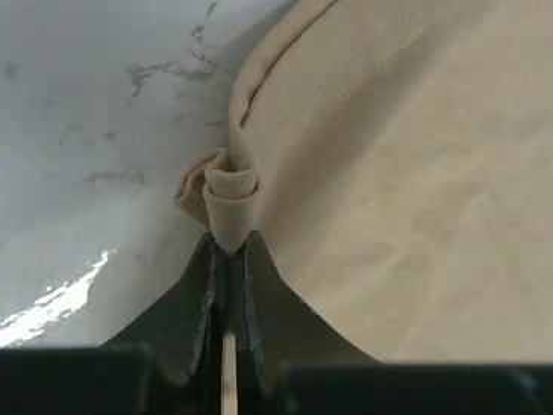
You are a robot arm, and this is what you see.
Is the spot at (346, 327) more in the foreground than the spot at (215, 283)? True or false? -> False.
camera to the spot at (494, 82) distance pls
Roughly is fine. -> Approx. 220 millimetres.
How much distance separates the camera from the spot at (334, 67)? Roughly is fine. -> Approx. 176 millimetres.
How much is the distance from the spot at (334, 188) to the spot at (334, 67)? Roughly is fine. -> Approx. 42 millimetres.
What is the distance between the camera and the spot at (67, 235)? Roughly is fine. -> Approx. 153 millimetres.
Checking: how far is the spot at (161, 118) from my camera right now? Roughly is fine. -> Approx. 153 millimetres.
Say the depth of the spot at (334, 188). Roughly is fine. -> Approx. 198 millimetres.
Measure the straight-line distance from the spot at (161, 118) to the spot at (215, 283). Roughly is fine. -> Approx. 62 millimetres.
